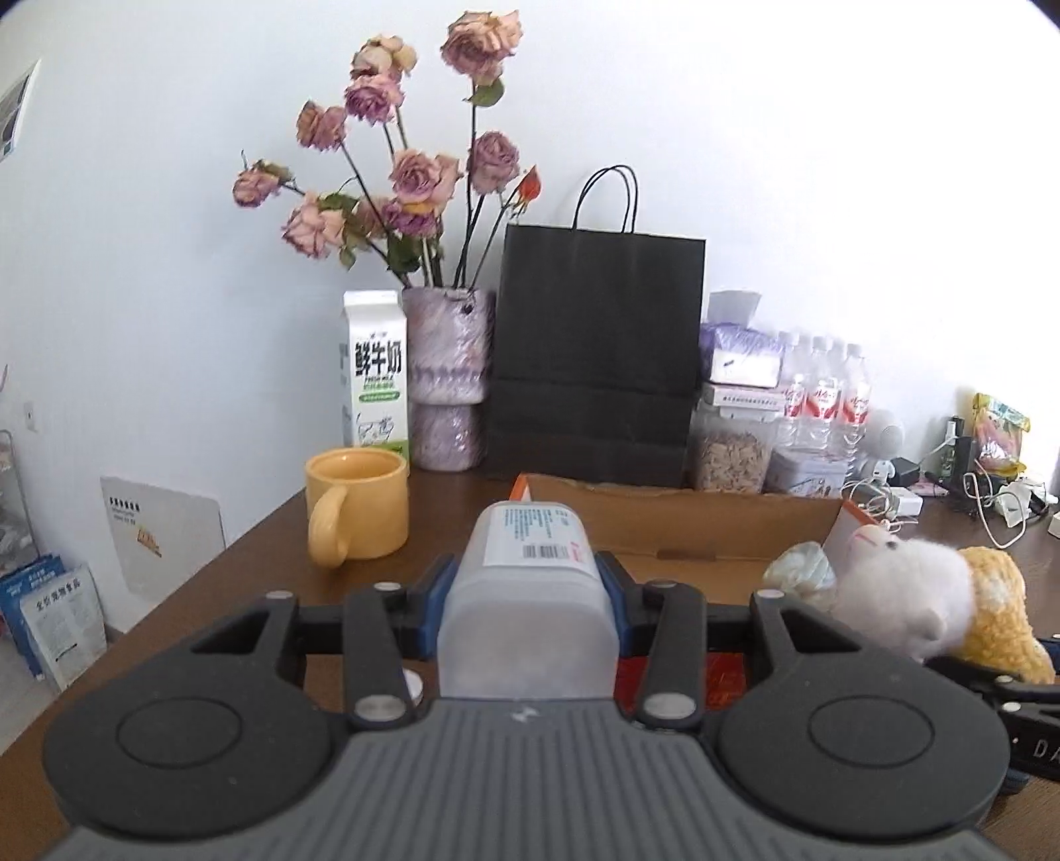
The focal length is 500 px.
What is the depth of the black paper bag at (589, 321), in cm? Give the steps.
Real size ≈ 25.0 cm
Endpoints: (497, 315), (698, 329)
Size in the image = √((698 − 497)² + (329 − 315)²) = 201 px
Distance = focal length × real size / size in the image = 500 × 25.0 / 201 = 62.2 cm
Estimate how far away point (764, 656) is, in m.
0.074
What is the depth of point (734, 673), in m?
0.221
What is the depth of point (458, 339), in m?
0.604
